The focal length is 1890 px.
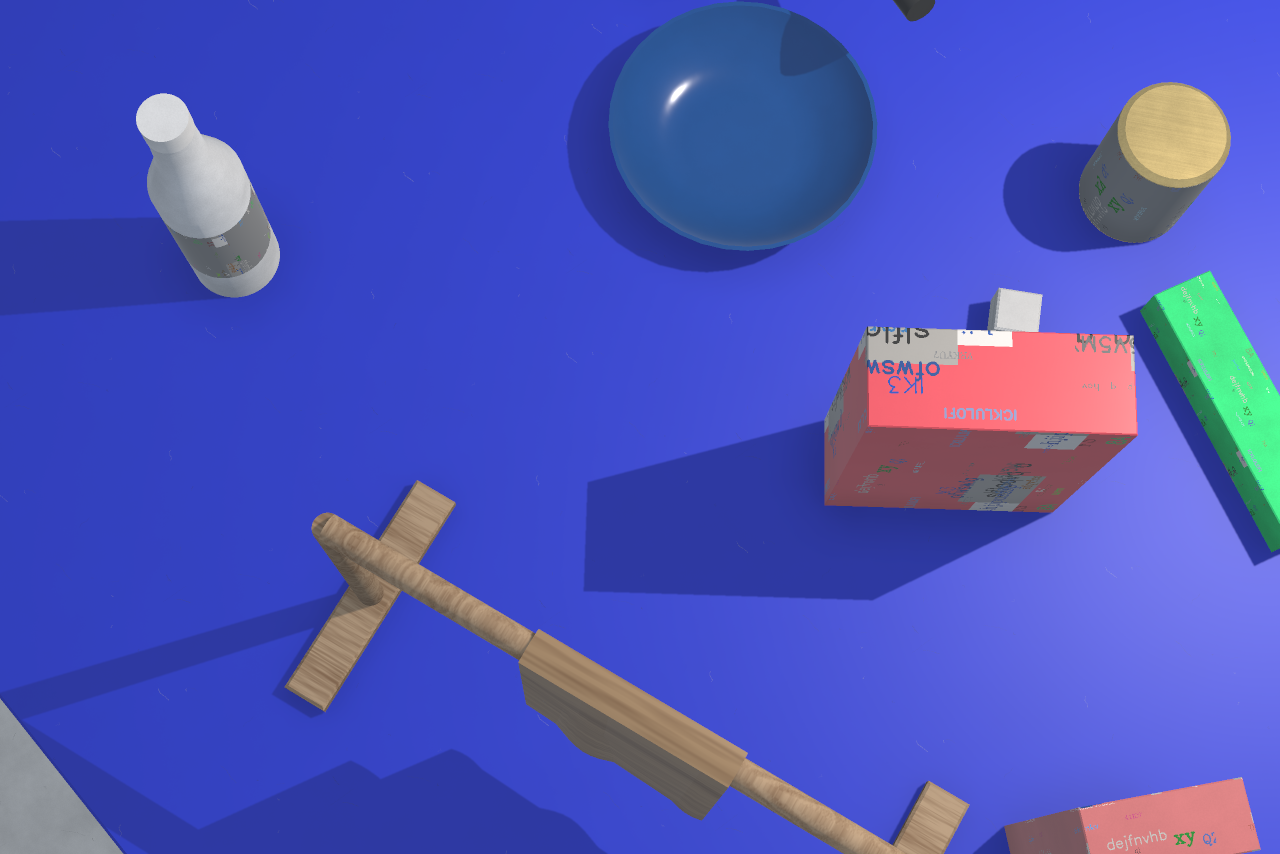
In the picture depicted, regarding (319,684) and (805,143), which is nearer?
(319,684)

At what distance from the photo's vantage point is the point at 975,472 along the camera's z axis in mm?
1166

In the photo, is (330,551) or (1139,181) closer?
(330,551)

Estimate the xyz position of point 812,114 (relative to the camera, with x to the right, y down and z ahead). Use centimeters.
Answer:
(12.2, -22.1, 133.4)

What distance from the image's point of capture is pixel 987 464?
3.760 ft

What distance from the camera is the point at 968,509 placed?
1.27m

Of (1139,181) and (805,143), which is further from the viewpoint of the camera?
(805,143)

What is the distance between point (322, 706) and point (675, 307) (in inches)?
14.12

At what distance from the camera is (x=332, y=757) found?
1218 millimetres

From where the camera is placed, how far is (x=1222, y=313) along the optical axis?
127.2cm

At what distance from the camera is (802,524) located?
1265 millimetres

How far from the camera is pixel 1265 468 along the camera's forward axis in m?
1.25

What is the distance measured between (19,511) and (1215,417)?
0.80m

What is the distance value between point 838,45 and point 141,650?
62.5 cm

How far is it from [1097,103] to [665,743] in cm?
61.6

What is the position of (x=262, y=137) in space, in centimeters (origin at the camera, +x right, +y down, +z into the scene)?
(-26.5, -20.3, 132.7)

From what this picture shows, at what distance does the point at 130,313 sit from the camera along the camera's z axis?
1291 mm
